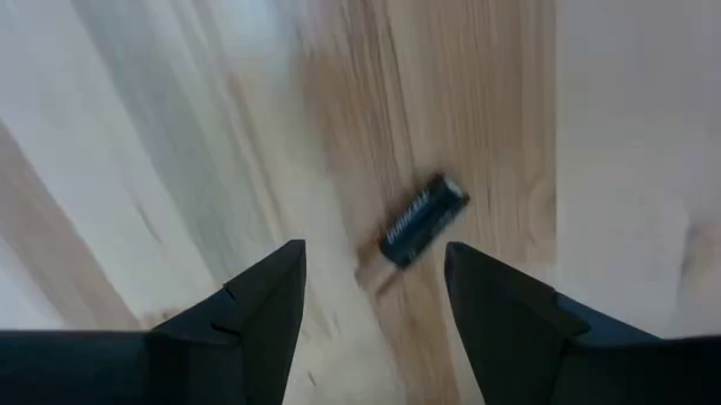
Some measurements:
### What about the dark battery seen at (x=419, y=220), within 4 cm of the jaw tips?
Yes.

